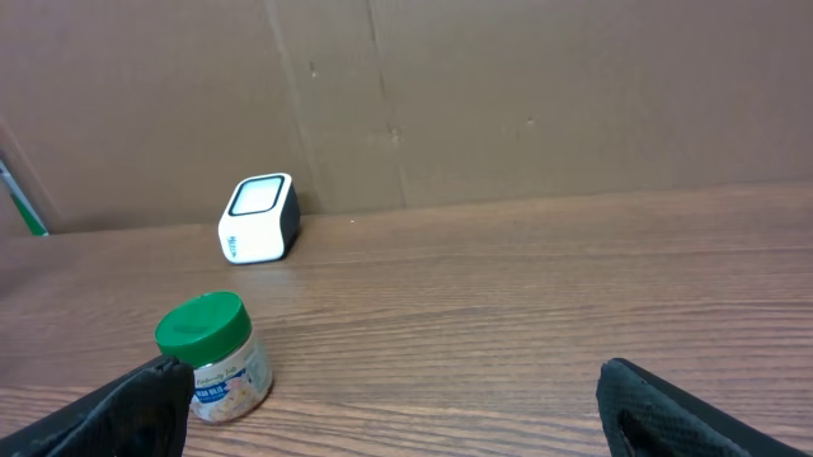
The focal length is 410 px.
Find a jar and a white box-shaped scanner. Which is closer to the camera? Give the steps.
Jar: at (205, 334), depth ≈ 29.5 cm
White box-shaped scanner: at (258, 227), depth ≈ 54.9 cm
Depths: 29.5 < 54.9
Answer: jar
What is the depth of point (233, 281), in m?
0.536
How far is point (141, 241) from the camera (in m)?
0.728
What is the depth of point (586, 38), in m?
0.503
